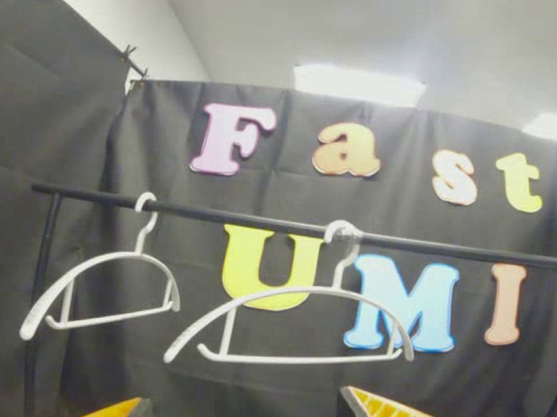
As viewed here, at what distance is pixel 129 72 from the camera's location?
1482mm

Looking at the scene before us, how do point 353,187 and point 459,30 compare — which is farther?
point 459,30

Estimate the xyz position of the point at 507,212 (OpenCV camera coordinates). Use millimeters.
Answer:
(824, 11, 1120)

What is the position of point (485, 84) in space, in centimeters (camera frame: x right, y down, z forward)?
(203.2, -133.8, 291.5)

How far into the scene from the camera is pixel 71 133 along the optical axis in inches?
44.39

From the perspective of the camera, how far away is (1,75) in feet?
2.568

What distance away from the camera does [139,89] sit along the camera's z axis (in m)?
1.453

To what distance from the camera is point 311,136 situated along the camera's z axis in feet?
4.368

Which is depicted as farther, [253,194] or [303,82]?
[303,82]

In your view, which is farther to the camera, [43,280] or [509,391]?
[509,391]

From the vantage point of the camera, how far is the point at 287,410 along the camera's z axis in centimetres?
89.1

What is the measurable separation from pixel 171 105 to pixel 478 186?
1.249m

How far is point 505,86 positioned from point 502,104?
1.188 ft

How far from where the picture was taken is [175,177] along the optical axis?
1.285 metres

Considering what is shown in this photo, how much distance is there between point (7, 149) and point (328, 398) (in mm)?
1252

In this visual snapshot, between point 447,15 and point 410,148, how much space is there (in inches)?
71.42

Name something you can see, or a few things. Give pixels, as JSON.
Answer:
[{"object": "black rail", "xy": [264, 223]}]

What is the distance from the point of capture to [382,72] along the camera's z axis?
3.265 m
